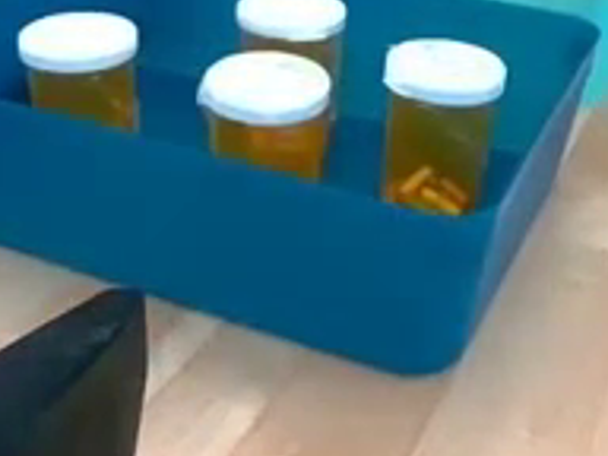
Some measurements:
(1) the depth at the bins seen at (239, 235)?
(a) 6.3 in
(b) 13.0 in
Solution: (b) 13.0 in
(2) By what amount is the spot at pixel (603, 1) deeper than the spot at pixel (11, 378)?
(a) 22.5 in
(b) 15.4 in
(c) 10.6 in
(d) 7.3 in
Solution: (b) 15.4 in
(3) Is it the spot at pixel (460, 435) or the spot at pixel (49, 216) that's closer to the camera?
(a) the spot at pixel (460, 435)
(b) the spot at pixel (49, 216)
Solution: (a) the spot at pixel (460, 435)
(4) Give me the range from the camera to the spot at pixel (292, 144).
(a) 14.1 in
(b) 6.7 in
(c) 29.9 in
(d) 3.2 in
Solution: (a) 14.1 in
